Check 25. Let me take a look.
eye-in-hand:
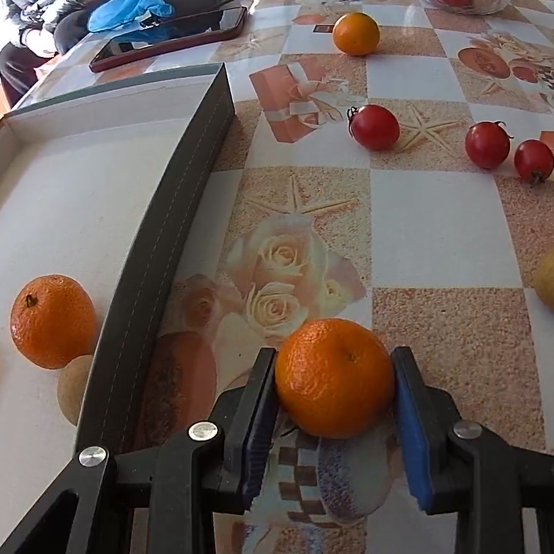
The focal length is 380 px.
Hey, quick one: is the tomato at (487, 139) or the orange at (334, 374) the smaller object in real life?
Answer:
tomato
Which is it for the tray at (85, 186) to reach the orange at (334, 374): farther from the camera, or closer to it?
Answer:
closer
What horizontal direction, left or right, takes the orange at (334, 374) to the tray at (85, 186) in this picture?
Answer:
left
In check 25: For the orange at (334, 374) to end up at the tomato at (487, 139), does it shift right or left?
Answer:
right
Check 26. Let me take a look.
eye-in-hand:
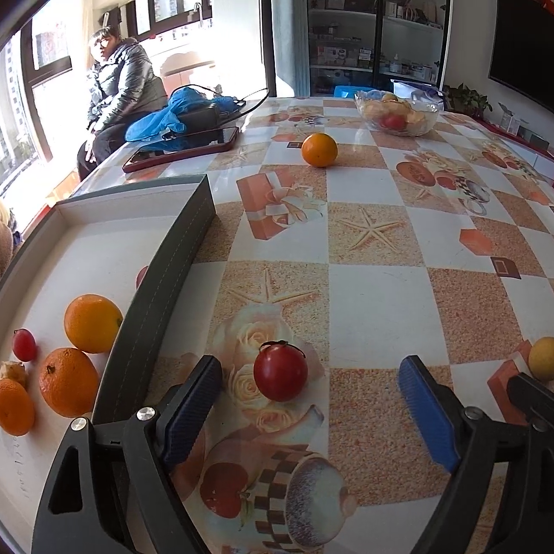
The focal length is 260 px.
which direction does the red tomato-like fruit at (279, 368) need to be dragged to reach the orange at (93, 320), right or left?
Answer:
left
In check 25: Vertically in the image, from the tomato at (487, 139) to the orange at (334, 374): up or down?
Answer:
down
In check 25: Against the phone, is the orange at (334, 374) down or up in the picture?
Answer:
down
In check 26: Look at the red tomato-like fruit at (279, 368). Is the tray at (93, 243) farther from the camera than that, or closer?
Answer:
farther
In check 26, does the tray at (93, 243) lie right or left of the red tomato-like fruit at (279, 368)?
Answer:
left
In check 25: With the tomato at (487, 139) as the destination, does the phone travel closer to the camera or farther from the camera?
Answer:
closer
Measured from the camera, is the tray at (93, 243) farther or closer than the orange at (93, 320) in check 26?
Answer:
farther
